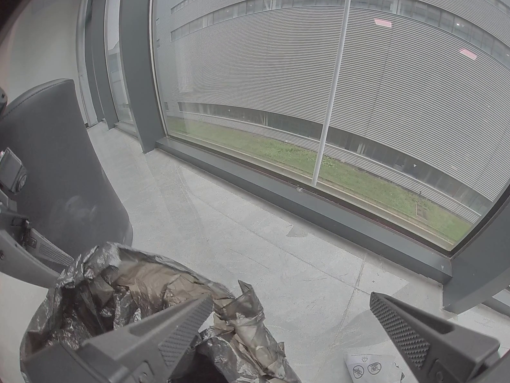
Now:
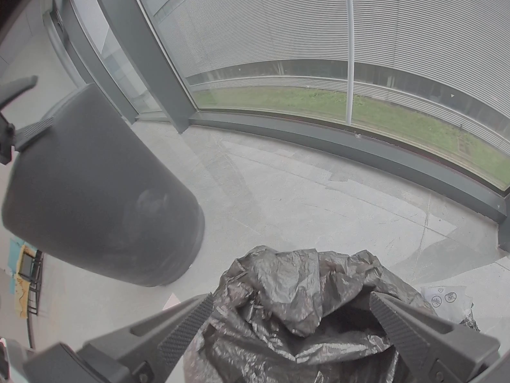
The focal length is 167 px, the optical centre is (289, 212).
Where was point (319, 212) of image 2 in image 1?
[242, 259]
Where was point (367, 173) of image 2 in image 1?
[301, 227]
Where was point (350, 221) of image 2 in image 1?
[272, 274]
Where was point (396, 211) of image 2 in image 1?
[325, 268]
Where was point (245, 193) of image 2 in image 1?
[177, 227]
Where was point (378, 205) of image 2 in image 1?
[306, 260]
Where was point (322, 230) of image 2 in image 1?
[240, 279]
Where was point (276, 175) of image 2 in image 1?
[212, 214]
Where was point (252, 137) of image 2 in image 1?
[204, 174]
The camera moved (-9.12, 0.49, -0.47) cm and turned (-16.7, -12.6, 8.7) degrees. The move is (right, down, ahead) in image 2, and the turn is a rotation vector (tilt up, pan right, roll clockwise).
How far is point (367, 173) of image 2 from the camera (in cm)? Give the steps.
Match in image 1: (301, 227)
Lens distortion: too large to triangulate
Depth ≈ 45.1 cm
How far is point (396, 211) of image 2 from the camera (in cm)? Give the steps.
Match in image 1: (325, 268)
Lens distortion: too large to triangulate
Depth ≈ 38.5 cm
